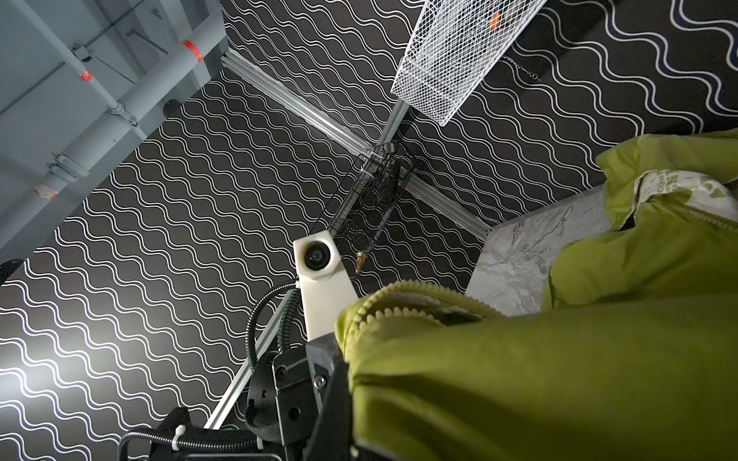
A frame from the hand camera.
Input: Say the depth of point 264,319. (in cm)
Output: 68.8 cm
Input: From the viewpoint of this shot, is point 267,205 under 200 cm away? Yes or no?
Output: Yes
Input: Please verify whether the lens is less than 20 cm from point 321,19. Yes or no?
Output: No
Input: how far point 321,19 from point 287,236
(in cm)
Output: 49.3 cm
Input: Tell me the distance from the camera to point 312,289. (in cm)
Output: 20.8 cm
Input: So how far away from us is point 393,152 in this picture in cm?
Output: 68.5 cm
